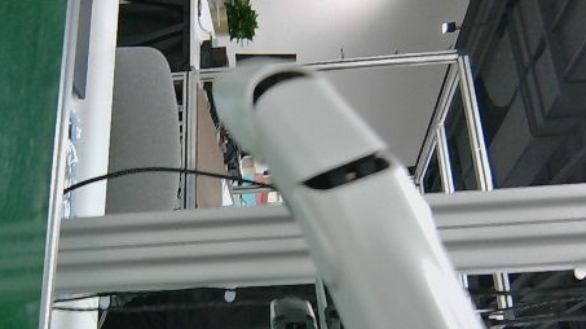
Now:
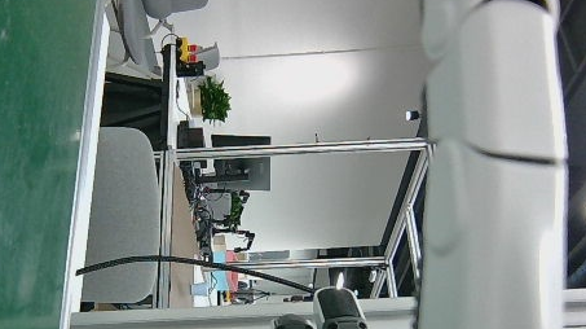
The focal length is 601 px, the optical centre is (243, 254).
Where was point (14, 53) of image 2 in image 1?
out of view
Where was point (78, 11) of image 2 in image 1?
out of view
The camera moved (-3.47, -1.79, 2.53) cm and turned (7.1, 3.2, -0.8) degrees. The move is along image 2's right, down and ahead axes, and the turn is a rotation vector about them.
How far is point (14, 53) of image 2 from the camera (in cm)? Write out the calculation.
In image 1: out of view, so can't triangulate
Depth ≈ 26.3 cm
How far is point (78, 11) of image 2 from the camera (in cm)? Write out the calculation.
In image 1: out of view, so can't triangulate
Depth ≈ 37.4 cm
